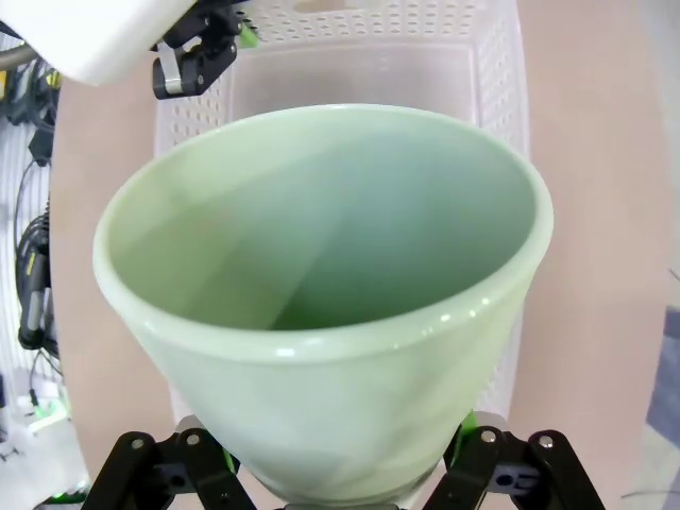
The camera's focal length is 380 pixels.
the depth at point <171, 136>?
21.5 centimeters
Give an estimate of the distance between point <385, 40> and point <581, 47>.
16.3 centimeters
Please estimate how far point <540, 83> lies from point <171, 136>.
26.5 centimeters
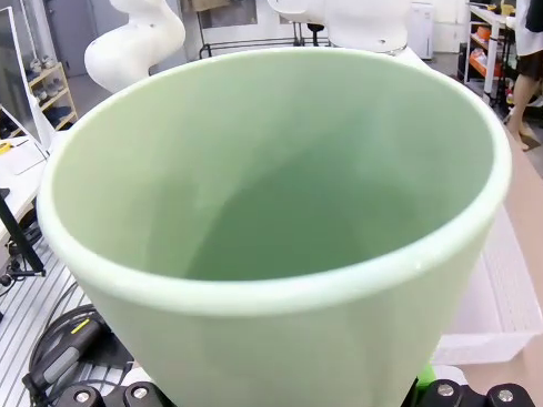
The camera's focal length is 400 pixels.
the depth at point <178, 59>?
362.6 centimeters
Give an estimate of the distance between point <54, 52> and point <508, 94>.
450.2 centimeters
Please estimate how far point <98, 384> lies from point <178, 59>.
355.8 centimeters
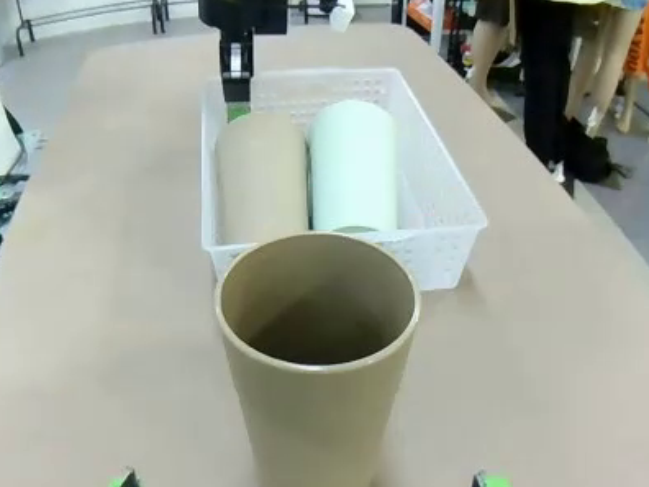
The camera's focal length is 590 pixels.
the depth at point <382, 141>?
51.5 centimeters
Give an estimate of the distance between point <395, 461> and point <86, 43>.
388.3 centimeters
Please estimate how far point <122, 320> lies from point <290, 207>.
16.1 centimeters
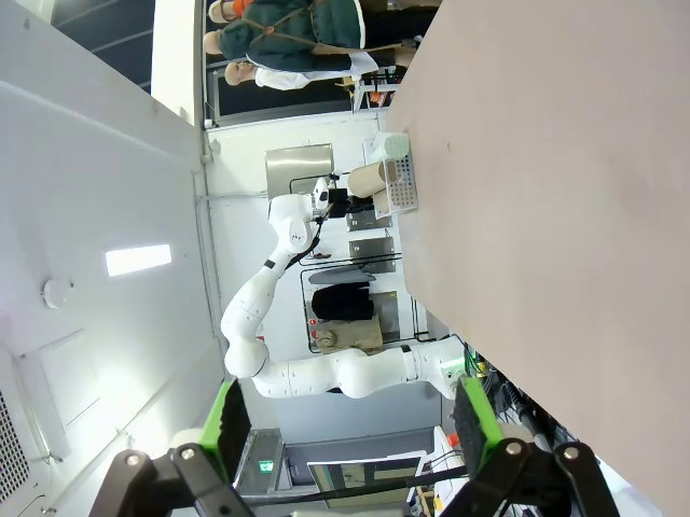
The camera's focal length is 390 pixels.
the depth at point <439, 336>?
400.1 centimeters
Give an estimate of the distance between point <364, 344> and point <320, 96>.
278.6 centimeters
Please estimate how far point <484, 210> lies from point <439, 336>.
362.2 centimeters
